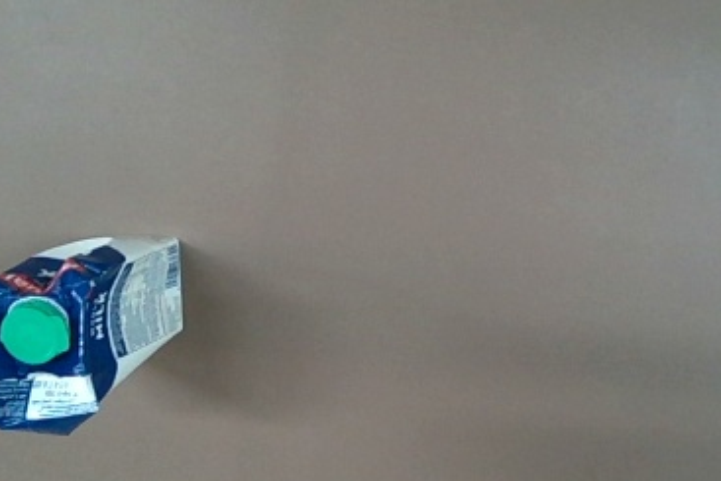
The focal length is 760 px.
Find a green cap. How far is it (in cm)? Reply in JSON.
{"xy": [34, 332], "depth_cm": 36.8}
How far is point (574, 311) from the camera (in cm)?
58.7
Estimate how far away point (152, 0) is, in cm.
53.8
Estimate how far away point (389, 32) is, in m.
0.547
